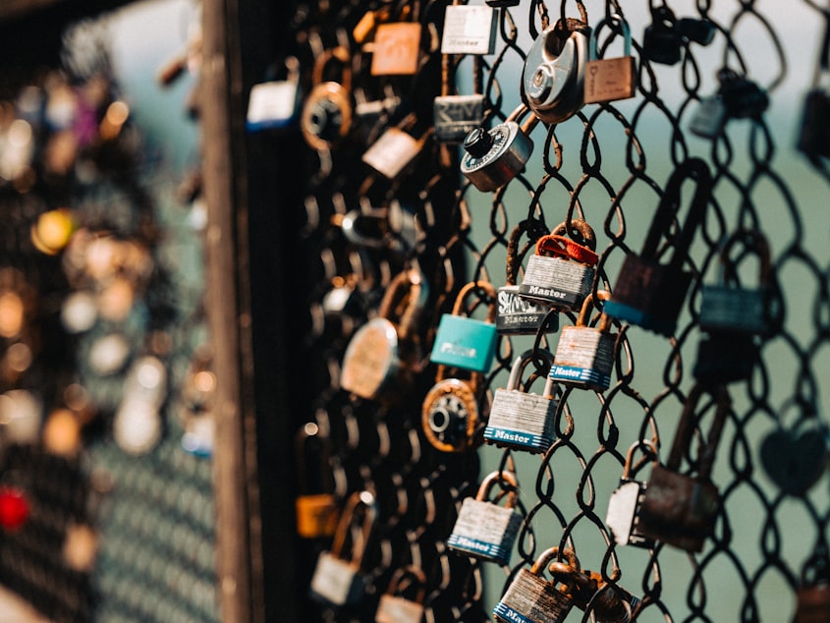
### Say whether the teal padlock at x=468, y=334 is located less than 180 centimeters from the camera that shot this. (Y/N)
Y.

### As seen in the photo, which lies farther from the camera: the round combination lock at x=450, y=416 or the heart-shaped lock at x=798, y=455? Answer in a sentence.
The round combination lock is more distant.

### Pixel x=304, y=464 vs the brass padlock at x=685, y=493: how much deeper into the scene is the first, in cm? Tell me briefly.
33.0 centimeters, approximately.

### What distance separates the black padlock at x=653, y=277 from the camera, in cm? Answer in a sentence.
Its depth is about 77.9 centimeters.

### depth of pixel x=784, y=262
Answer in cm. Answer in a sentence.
That's 77.0 centimeters.

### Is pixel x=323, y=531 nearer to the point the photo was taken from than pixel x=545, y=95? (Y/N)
N.

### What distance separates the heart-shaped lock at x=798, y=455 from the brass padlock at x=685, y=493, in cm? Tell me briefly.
About 6.6 centimeters, straight-line.

